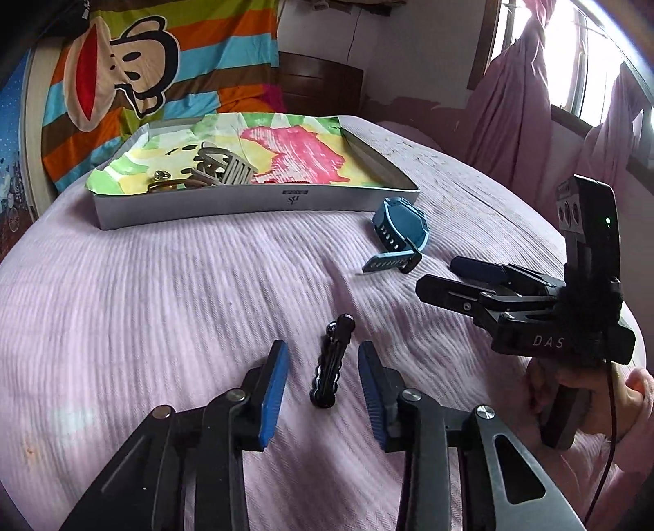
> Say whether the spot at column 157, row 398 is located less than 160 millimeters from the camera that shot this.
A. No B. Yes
B. Yes
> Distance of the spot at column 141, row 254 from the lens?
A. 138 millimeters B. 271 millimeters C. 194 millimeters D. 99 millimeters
A. 138 millimeters
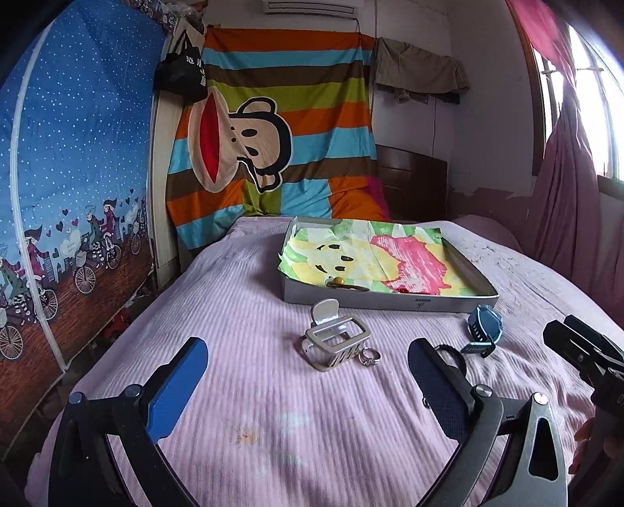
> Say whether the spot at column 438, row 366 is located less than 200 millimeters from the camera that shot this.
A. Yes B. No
A. Yes
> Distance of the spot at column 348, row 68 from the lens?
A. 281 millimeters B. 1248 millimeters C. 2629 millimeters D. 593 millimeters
B. 1248 millimeters
